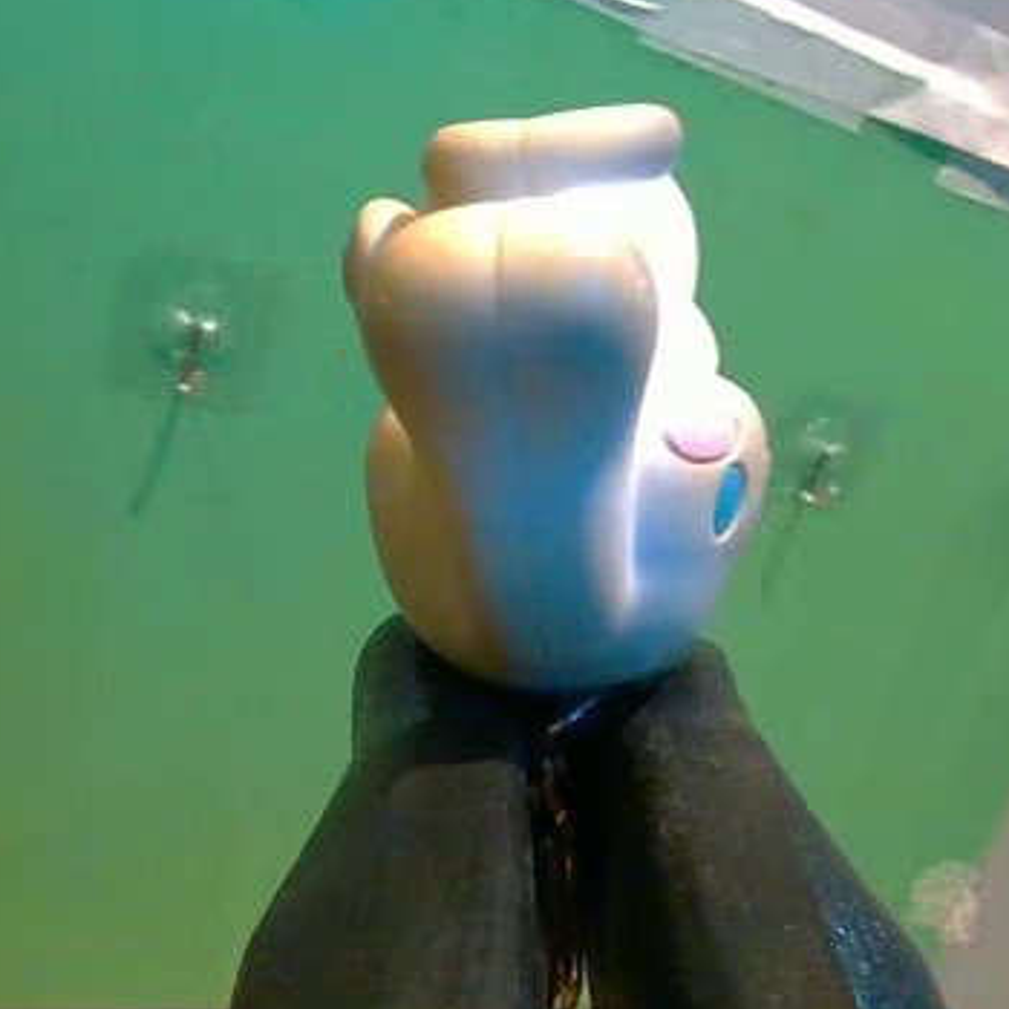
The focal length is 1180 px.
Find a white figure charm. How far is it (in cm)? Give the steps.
Location: (569, 465)
Edges: (527, 122), (593, 683)
Apparent size = sqrt((593 - 527)**2 + (683 - 122)**2) = 565 px
Real size ~ 3.6 cm
Depth = focal length * real size / apparent size = 1180 * 3.6 / 565 = 7.5 cm
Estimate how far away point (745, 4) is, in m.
0.393
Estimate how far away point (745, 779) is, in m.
0.070
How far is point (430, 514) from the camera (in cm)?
7.4
